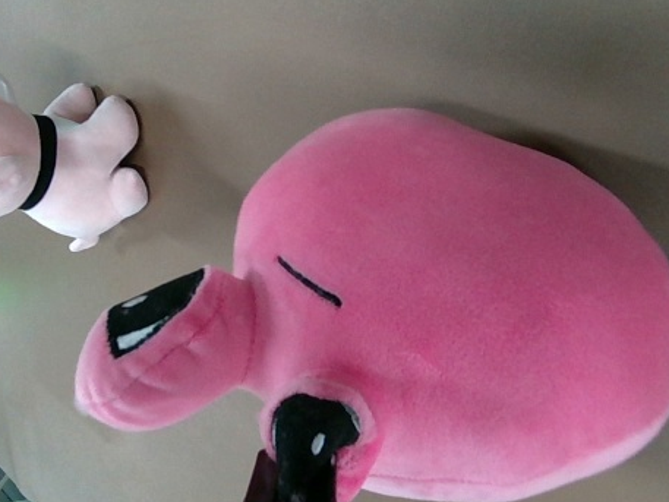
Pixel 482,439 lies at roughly 17.1 cm from the camera.
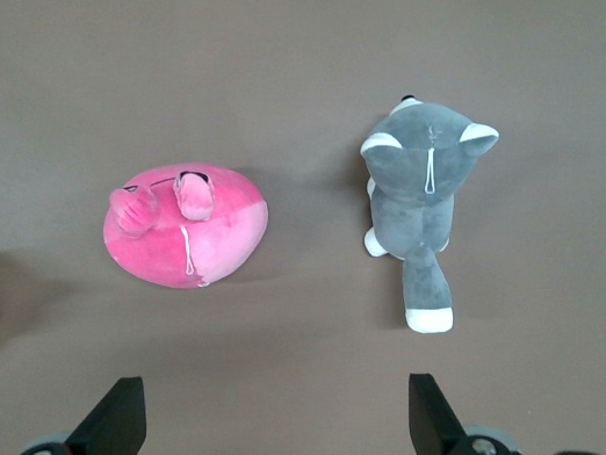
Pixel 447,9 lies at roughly 59.7 cm from the camera.
